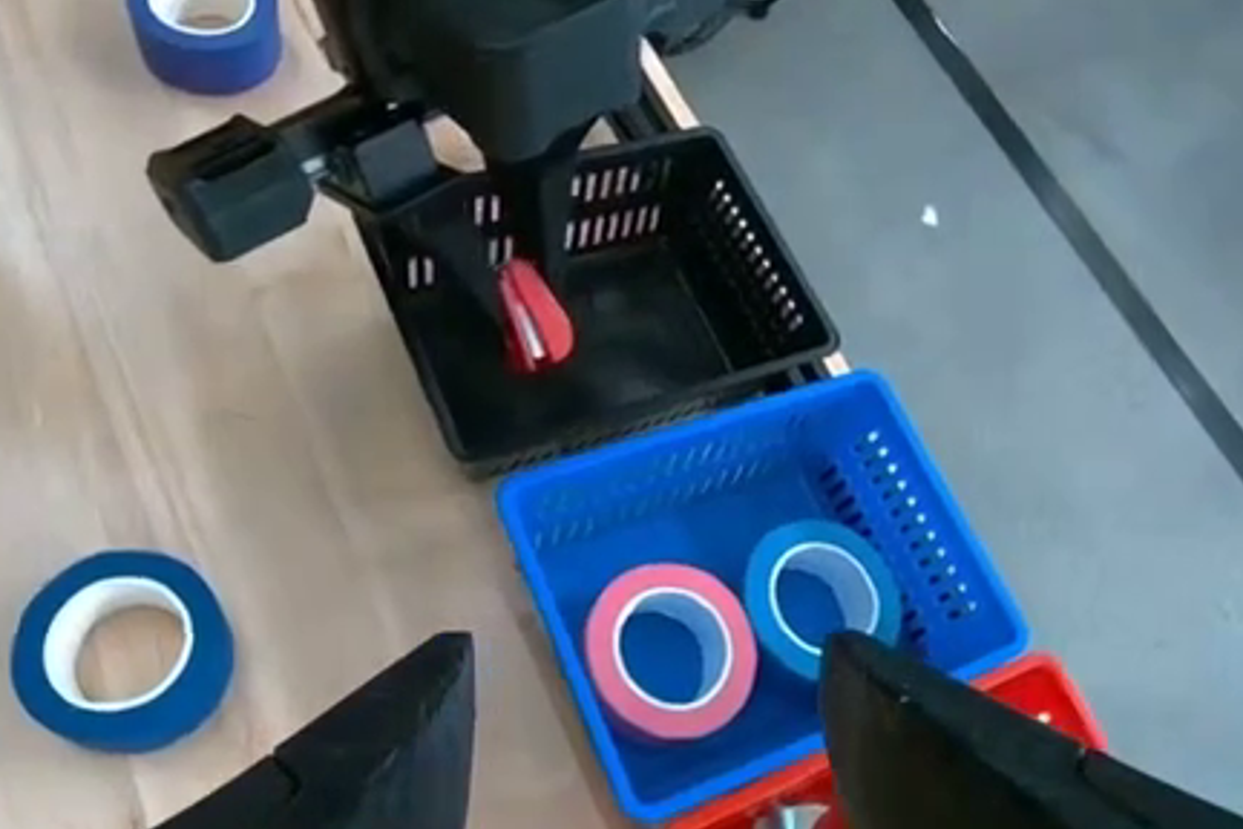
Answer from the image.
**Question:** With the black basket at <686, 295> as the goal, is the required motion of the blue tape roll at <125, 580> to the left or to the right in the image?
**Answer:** right

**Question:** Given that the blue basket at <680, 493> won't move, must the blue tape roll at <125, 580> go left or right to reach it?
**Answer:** right

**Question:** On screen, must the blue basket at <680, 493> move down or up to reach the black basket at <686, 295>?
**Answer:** up

